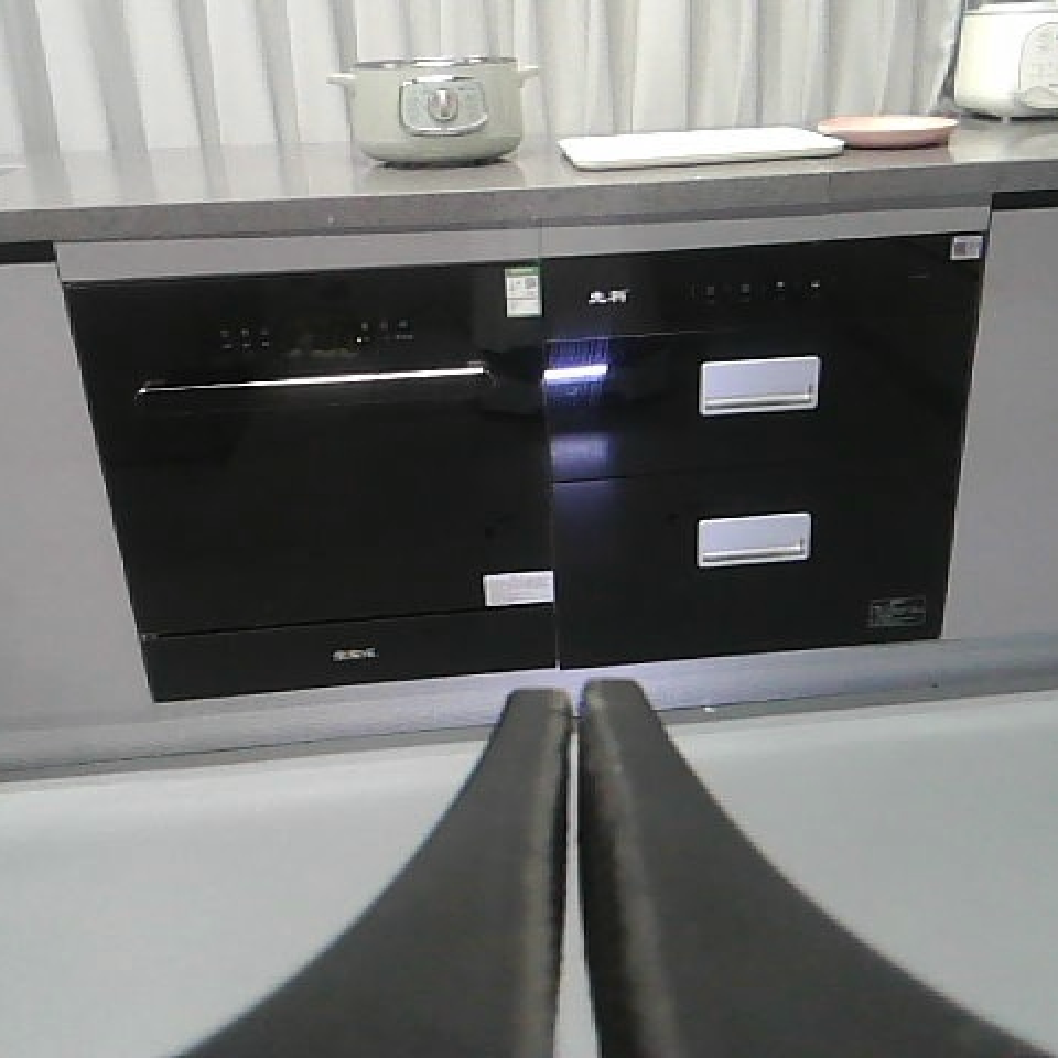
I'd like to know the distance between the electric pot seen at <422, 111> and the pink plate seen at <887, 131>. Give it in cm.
Around 63.2 cm.

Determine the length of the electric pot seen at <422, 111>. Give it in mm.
close to 236 mm

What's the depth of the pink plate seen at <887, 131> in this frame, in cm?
I'd say 150.0 cm.

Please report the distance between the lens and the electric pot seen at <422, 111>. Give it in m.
I'd say 1.467 m.

